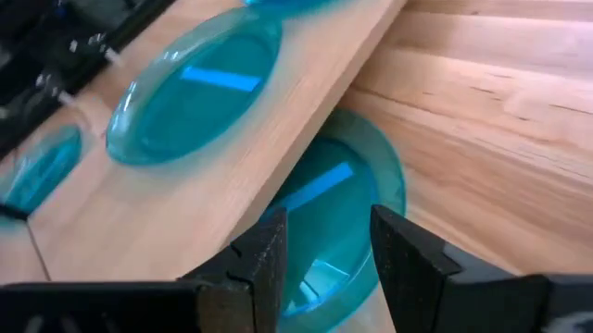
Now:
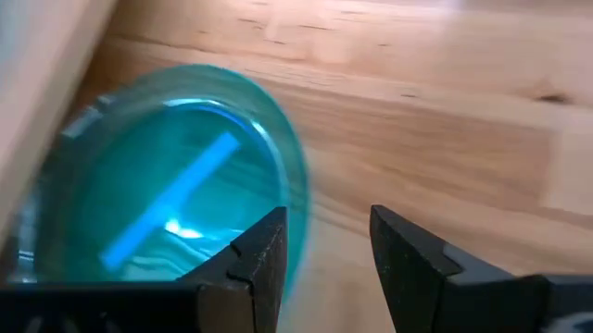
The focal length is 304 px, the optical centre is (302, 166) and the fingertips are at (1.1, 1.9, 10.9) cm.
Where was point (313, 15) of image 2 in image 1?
[572, 96]
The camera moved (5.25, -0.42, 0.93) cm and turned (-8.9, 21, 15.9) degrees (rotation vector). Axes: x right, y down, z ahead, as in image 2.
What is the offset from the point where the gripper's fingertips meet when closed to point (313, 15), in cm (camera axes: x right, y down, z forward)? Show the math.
In image 1: (572, 96)
Lens distortion: small
Without the rotation = (572, 96) rotated by (8.9, -21, -15.9) degrees = (397, 15)
Parallax in x = 397 - 313 = 84 px
Pixels from centre = 397 - 302 = 95 px
Depth = (focal length · move right - pixels from centre · move ahead) / parallax = (304 · 5.25 - 95 · 0.93) / 84 = (1596 - 88.35) / 84 = 1507.65 / 84 = 17.9 cm
Right of the camera = (x - centre x) · depth / focal length = (313 - 302) · 17.9 / 304 = 0.6 cm
Down from the camera = (y - centre y) · depth / focal length = (15 - 166) · 17.9 / 304 = -8.9 cm
Offset = (right, down, depth) - fingertips = (0.6, -8.9, 17.9) - (1.1, 1.9, 10.9) = (-0.5, -10.8, 7.0) cm
Is that point where the fingertips would close? no
